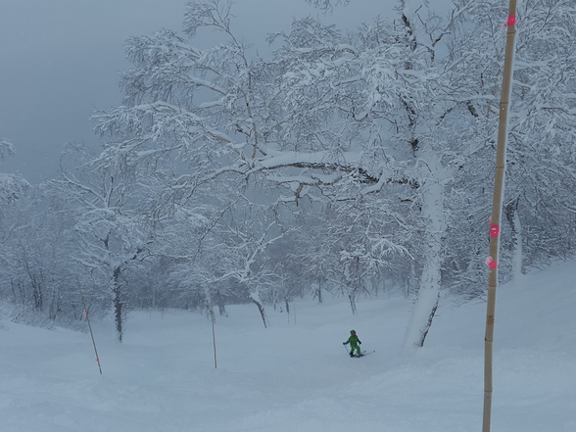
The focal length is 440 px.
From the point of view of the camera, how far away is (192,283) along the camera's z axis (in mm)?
33567

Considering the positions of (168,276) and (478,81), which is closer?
(478,81)

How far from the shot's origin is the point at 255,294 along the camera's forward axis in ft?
90.3

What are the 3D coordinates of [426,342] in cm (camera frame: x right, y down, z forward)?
(404, 368, 1277)

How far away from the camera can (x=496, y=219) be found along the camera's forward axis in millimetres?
2466

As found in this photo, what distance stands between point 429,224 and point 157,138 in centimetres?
498

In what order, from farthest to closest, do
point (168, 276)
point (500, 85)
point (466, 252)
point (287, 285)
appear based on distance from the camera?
point (287, 285)
point (168, 276)
point (466, 252)
point (500, 85)

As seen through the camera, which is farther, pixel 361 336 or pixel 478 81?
pixel 361 336

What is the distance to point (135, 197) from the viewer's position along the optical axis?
20.2m

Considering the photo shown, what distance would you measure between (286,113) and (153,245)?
14257mm

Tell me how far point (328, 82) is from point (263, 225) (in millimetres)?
4761

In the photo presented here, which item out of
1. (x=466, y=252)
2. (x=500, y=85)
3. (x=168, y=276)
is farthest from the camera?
(x=168, y=276)

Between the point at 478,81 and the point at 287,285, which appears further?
the point at 287,285

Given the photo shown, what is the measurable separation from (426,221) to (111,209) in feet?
47.5

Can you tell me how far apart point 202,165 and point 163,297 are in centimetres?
5219

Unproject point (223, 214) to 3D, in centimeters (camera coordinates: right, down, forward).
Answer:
(-132, -4, 926)

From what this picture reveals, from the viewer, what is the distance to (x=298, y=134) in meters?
8.52

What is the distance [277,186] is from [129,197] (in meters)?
12.6

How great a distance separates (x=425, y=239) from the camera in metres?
7.81

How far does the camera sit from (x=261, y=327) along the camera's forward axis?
29.1m

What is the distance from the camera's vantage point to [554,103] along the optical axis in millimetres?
6870

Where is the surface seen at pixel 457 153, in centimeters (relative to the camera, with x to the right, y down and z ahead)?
(325, -120, 836)

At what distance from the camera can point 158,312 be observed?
1970 inches
